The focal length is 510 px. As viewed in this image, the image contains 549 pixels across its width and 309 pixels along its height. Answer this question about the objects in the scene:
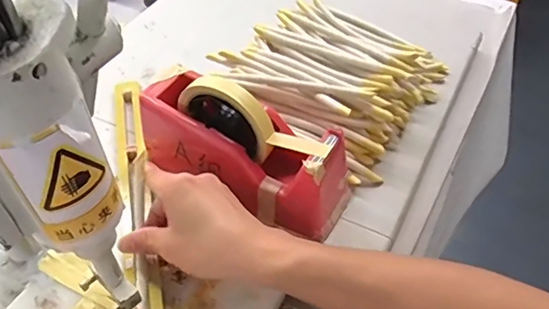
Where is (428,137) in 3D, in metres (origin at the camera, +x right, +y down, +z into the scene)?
(0.167, -0.018, 0.550)

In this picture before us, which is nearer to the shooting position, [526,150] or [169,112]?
[169,112]

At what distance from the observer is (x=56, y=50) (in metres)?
0.235

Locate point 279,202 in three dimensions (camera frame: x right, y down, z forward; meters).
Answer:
(0.004, 0.043, 0.448)

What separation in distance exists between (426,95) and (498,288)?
26.5cm

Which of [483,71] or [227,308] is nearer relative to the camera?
[227,308]

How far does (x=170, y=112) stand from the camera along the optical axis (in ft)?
1.499

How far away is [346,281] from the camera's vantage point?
14.75 inches

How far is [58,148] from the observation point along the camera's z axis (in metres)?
0.253

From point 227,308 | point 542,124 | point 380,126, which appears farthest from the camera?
point 542,124

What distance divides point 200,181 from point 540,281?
1.182m

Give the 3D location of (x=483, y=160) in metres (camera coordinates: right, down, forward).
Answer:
(0.447, 0.013, 1.081)

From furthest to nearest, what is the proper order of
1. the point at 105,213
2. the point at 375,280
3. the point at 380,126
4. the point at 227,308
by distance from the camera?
the point at 380,126 > the point at 227,308 > the point at 375,280 > the point at 105,213

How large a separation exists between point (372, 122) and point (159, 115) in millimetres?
209

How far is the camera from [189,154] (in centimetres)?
46.9

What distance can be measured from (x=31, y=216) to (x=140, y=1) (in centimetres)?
63.5

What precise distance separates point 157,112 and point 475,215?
3.386 ft

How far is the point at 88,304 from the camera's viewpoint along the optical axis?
43.0cm

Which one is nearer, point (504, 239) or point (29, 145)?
point (29, 145)

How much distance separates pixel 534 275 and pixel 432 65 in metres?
0.943

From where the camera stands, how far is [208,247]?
1.244ft

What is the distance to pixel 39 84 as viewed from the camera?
0.227 meters

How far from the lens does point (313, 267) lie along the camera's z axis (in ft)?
1.219
